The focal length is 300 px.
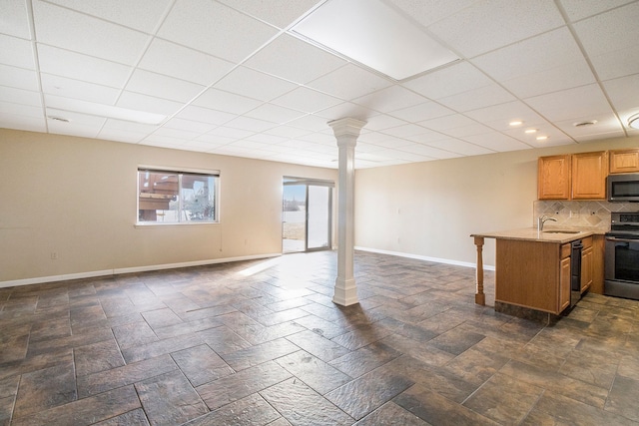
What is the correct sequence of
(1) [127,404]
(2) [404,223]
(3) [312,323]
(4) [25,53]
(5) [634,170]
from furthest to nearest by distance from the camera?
1. (2) [404,223]
2. (5) [634,170]
3. (3) [312,323]
4. (4) [25,53]
5. (1) [127,404]

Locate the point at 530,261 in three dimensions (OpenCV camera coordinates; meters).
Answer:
(2.59, 0.60, 3.63)

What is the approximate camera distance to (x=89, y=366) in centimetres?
247

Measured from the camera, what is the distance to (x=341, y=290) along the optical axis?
13.4 feet

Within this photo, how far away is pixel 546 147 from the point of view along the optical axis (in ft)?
18.4

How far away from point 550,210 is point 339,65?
5.36 metres

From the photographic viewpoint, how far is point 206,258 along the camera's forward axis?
6.80 meters

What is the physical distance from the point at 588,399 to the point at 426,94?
2847 mm

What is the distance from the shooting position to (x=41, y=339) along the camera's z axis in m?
2.94

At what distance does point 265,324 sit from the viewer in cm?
337

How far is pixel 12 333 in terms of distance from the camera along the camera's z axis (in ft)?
10.1

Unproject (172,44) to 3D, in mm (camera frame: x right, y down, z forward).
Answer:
(-1108, -1269, 2230)

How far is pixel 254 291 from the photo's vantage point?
466cm

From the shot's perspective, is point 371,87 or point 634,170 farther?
point 634,170

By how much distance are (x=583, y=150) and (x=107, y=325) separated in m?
7.65

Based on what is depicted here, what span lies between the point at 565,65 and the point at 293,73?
7.44 feet

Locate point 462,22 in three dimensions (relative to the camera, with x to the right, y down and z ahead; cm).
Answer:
(92, -122, 190)

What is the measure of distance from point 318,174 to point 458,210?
3968mm

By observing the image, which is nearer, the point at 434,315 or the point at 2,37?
the point at 2,37

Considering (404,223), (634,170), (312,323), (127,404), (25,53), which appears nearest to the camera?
(127,404)

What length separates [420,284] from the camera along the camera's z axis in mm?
5133

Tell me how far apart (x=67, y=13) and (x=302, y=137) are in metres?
3.46

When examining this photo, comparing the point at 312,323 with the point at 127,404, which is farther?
the point at 312,323
